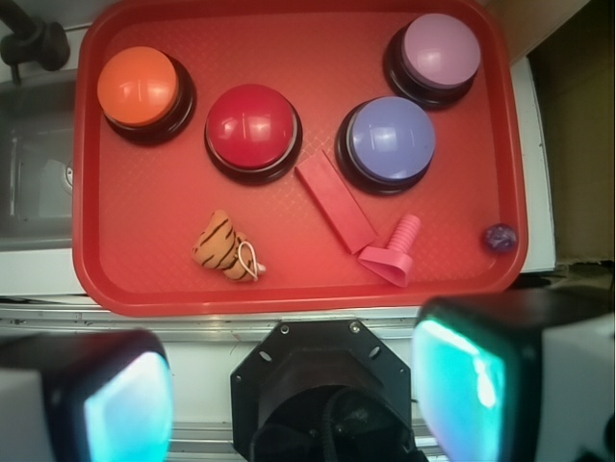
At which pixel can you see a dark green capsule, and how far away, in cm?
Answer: Not in the image.
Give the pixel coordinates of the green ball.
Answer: Not found.
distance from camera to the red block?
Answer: 28.3 centimeters.
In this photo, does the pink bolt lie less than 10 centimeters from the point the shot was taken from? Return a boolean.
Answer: False
